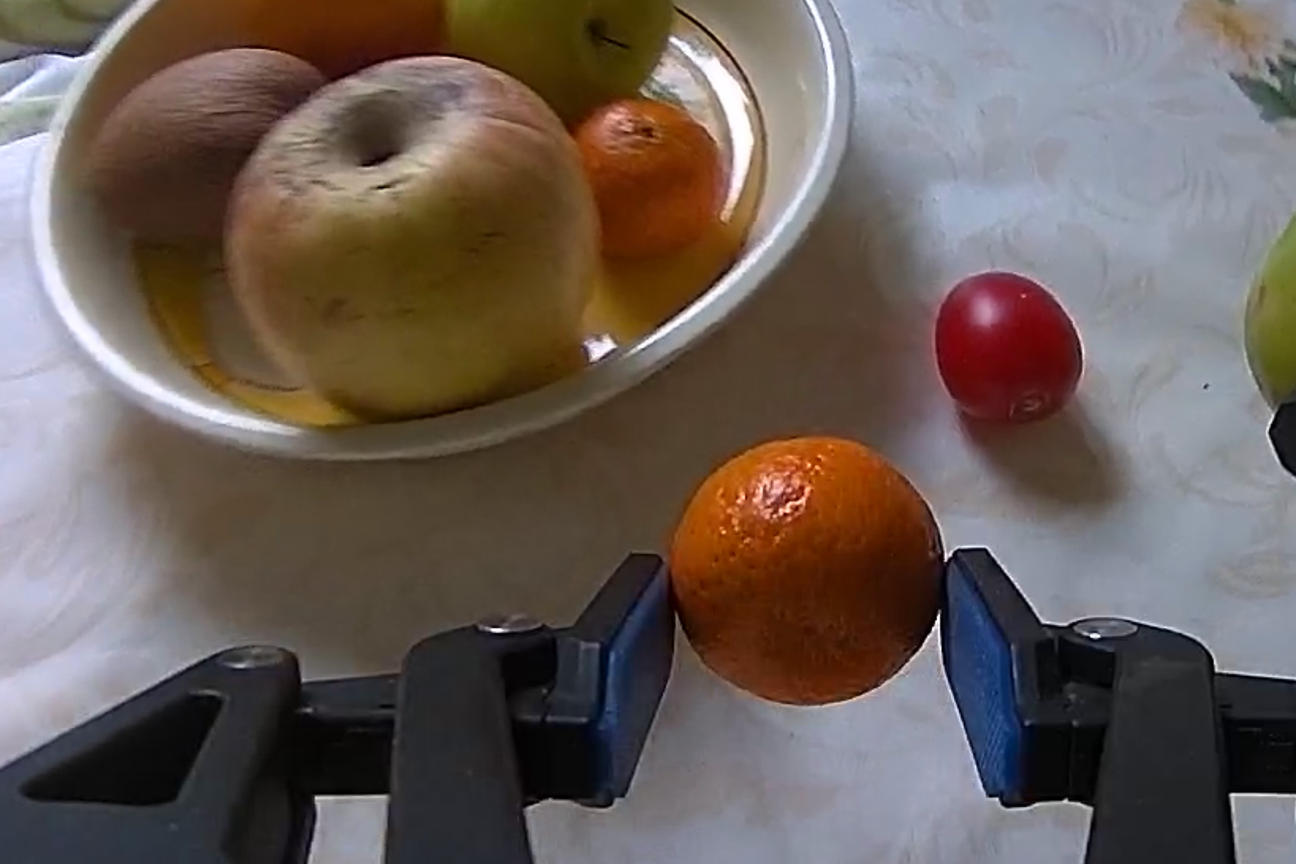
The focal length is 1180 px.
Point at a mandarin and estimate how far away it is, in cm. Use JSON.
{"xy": [806, 567], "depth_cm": 13.9}
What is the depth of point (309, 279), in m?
0.189
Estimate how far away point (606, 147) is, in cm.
24.4
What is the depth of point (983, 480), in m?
0.240
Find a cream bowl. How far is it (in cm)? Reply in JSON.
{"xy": [810, 97], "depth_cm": 26.9}
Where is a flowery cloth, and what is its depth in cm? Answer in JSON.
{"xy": [1127, 97], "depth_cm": 31.6}
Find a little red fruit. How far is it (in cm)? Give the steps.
Location: (1008, 345)
Opposite edges: (992, 270), (1023, 424)
Size in the image = √((1023 - 992)² + (424 - 270)²) = 157 px
Physical size ≈ 3.3 cm
Depth = focal length × physical size / size in the image = 1180 × 3.3 / 157 = 24.8 cm
